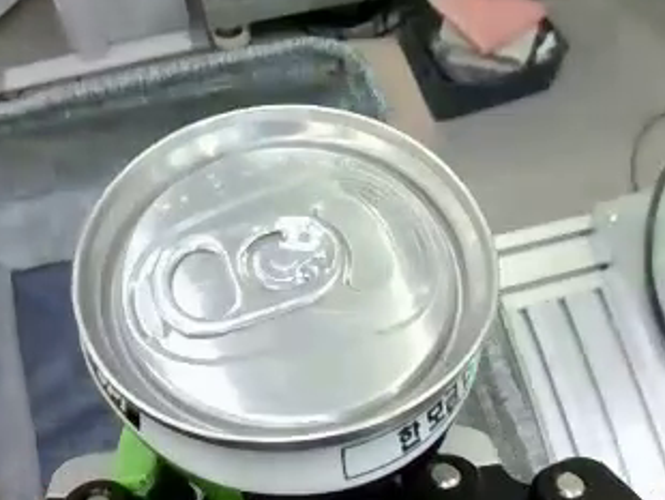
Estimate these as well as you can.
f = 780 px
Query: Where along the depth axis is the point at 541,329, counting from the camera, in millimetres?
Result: That's 529 millimetres.
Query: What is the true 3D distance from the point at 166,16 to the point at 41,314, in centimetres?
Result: Best guess: 139.5 centimetres.
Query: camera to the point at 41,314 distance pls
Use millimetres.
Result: I'd estimate 359 millimetres.
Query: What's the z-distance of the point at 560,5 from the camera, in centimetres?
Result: 172.3 centimetres, roughly.
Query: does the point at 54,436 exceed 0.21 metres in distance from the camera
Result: yes
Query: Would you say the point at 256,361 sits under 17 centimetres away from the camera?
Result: yes
